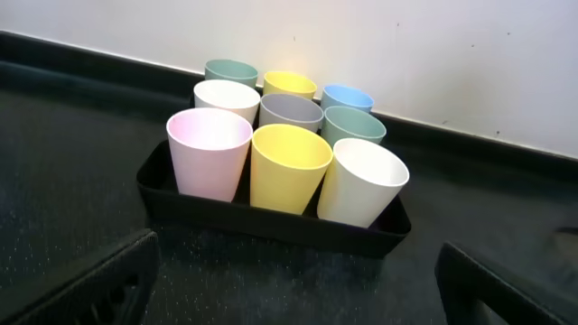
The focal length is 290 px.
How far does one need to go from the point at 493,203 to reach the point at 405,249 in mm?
232

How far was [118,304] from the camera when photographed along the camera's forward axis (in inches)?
3.22

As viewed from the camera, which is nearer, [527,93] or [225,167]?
[225,167]

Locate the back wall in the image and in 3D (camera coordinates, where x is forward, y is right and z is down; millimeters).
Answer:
(407,45), at (498, 213, -202)

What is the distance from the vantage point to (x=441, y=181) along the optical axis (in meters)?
0.473

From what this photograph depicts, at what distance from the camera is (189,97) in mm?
525

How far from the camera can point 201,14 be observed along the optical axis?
481 mm

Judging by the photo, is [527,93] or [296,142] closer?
[296,142]

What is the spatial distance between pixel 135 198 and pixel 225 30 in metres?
0.328

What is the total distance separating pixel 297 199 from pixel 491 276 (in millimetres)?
219

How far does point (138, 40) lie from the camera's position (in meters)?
0.505

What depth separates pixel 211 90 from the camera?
0.370 m

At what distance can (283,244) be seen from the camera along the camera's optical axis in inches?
11.65

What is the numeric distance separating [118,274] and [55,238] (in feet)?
0.748

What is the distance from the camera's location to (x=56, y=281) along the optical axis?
6.3 centimetres

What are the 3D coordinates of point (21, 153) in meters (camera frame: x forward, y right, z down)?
(0.322, -0.292, -0.011)

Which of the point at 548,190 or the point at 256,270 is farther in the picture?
the point at 548,190

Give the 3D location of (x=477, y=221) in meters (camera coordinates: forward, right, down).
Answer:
(0.400, 0.267, 0.080)
